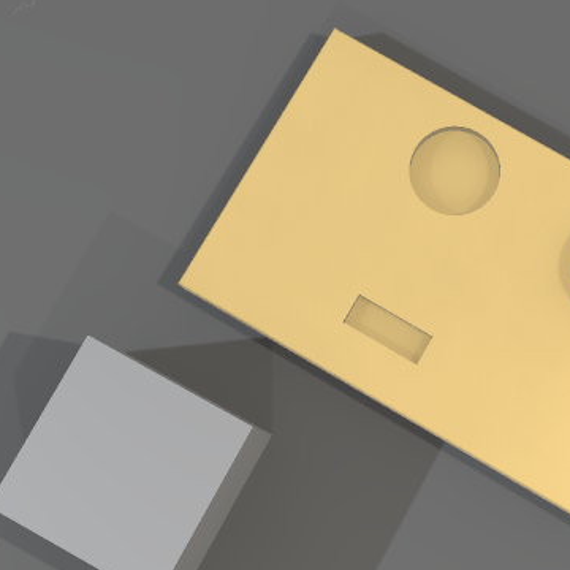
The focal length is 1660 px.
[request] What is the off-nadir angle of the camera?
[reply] approximately 9 deg
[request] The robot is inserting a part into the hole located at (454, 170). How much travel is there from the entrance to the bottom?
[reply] approximately 0.7 centimetres
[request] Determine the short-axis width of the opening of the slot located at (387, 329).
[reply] approximately 1.1 centimetres
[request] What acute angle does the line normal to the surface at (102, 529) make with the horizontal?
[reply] approximately 90 deg
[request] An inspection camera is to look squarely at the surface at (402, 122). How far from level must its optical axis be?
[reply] approximately 90 deg
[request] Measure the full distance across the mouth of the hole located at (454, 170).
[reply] approximately 3.0 centimetres
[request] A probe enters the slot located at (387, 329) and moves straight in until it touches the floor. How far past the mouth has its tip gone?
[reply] approximately 0.5 centimetres
